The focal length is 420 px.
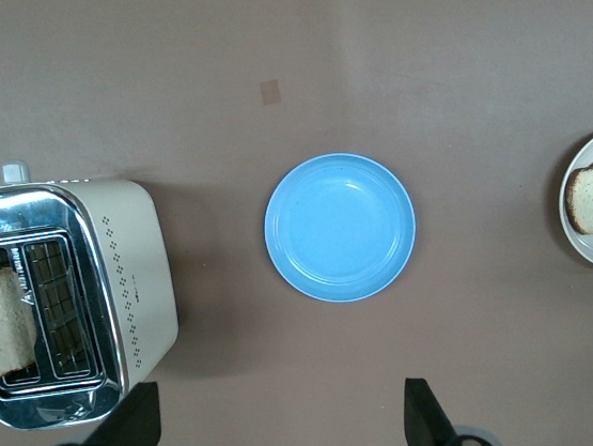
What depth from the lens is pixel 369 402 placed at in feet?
1.960

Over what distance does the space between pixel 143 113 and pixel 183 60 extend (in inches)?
3.45

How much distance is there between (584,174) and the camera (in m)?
0.523

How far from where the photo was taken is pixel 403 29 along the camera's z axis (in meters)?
0.530

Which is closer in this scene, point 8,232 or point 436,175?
point 8,232

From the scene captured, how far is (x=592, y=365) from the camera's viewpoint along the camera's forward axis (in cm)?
57.4

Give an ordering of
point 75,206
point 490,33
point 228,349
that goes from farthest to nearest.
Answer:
point 228,349
point 490,33
point 75,206

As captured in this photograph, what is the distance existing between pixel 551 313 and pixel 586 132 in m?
0.253

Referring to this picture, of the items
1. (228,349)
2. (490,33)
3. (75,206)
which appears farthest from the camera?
(228,349)

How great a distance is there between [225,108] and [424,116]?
263 millimetres

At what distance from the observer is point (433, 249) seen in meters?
0.564

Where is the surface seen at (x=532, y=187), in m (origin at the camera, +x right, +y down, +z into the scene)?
(0.319, -0.048, 0.547)

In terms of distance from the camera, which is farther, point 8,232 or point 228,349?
point 228,349

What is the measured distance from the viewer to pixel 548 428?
590mm

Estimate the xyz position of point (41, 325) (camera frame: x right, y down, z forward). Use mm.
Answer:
(-253, 102, 414)

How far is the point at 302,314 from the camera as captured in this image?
58.5 cm

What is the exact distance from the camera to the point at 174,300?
1.860 ft

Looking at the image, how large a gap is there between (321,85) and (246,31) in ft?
0.386

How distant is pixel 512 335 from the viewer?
1.884 ft

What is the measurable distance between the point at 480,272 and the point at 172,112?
47.2 centimetres

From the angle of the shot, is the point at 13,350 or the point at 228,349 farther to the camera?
the point at 228,349

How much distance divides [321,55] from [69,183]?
336 mm

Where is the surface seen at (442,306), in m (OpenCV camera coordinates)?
(0.207, 0.118, 0.574)
